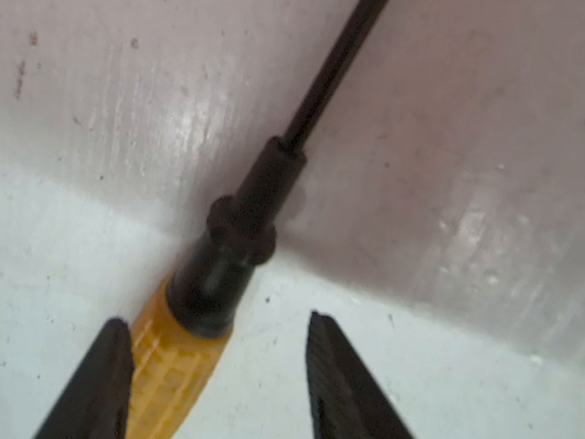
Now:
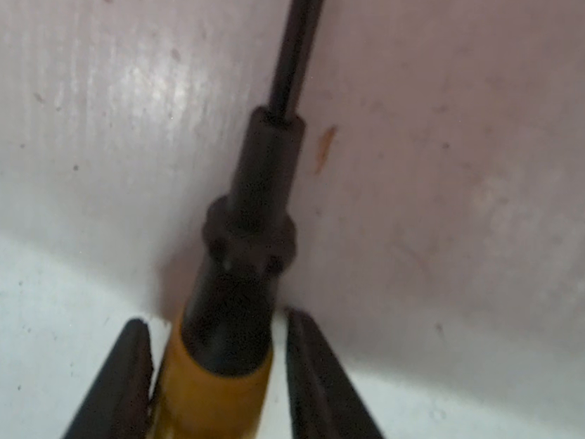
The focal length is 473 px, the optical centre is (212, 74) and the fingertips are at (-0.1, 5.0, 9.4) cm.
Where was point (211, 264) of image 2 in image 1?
[210, 245]
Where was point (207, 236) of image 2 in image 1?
[210, 224]
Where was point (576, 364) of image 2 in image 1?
[499, 349]
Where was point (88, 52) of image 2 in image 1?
[117, 85]
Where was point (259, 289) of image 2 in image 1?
[242, 273]
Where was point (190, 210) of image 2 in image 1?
[192, 214]
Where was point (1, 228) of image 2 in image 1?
[36, 229]
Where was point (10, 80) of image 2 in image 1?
[54, 106]
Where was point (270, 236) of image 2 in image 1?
[261, 236]
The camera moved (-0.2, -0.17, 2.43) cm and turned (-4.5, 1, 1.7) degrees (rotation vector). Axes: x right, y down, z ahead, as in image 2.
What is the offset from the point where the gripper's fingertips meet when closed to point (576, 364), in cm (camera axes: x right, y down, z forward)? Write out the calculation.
In image 1: (499, 349)
Lens distortion: small
With the camera's turn undone = (499, 349) rotated by (4.5, -1, -1.7) degrees = (484, 291)
Parallax in x = 484 - 576 = -92 px
Pixels from centre = 484 - 212 = 272 px
Depth = (focal length * move right - pixels from centre * move ahead) / parallax = (473 * (-0.2) - 272 * 2.43) / (-92) = (-94.6 - 660.96) / (-92) = -755.56 / (-92) = 8.2 cm
Right of the camera: about 6.4 cm
Down from the camera: about 4.7 cm
Offset = (right, down, depth) - fingertips = (6.4, 4.7, 8.2) - (-0.1, 5.0, 9.4) = (6.5, -0.3, -1.2) cm
Between the fingers? no
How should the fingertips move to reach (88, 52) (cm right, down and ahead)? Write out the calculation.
In image 1: (117, 85)
Lens distortion: small
With the camera's turn undone = (117, 85) rotated by (4.5, -1, -1.7) degrees = (108, 51)
Parallax in x = 108 - 88 = 20 px
Pixels from centre = 108 - 212 = -104 px
Depth = (focal length * move right - pixels from centre * move ahead) / parallax = (473 * (-0.2) - (-104) * 2.43) / 20 = (-94.6 - (-252.72)) / 20 = 158.12 / 20 = 7.9 cm
Right of the camera = (x - centre x) * depth / focal length = (88 - 212) * 7.9 / 473 = -2.1 cm
Down from the camera = (y - centre y) * depth / focal length = (52 - 74) * 7.9 / 473 = -0.4 cm
Offset = (right, down, depth) - fingertips = (-2.1, -0.4, 7.9) - (-0.1, 5.0, 9.4) = (-2.0, -5.4, -1.5) cm
Between the fingers? no
